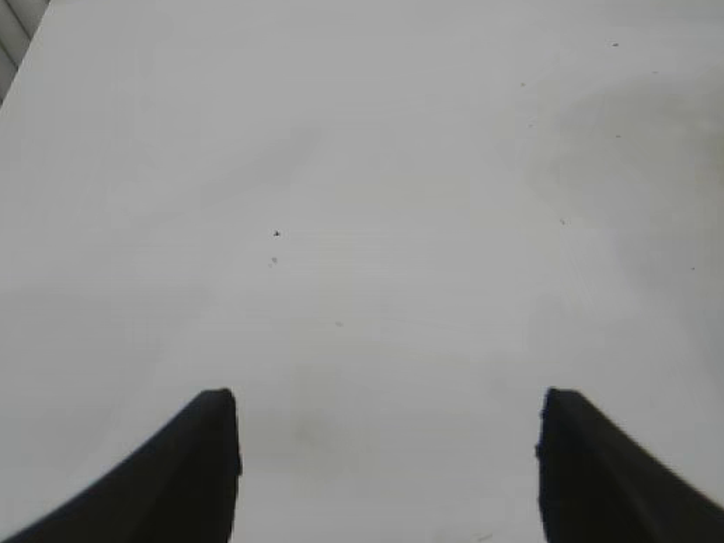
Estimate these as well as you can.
The estimated depth of point x=56, y=184 from the camera is 450mm.
Depth comparison of point x=487, y=517 and point x=487, y=65: the farther is point x=487, y=65.
The camera's distance to point x=103, y=14 is greater than its distance to point x=166, y=386 by 182mm.
The range from the camera to point x=302, y=69 is 505mm.
The range from the camera to point x=410, y=425 is 350mm.
The distance separating point x=56, y=184 and point x=410, y=425 is roughly 264mm.
